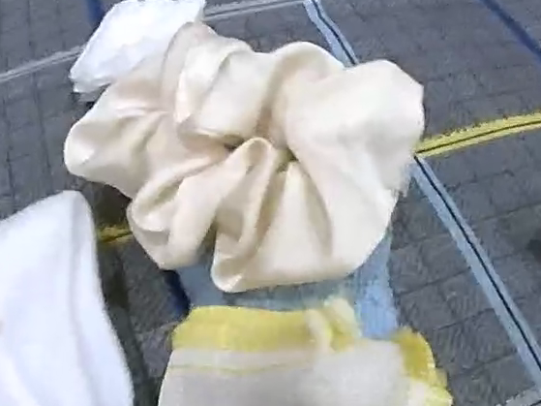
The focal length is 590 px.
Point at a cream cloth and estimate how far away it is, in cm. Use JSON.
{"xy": [282, 154], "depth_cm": 15.2}
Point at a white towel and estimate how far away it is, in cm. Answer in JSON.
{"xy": [28, 390], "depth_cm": 14.6}
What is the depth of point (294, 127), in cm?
15.3
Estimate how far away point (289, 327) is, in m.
0.130
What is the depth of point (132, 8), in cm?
23.4
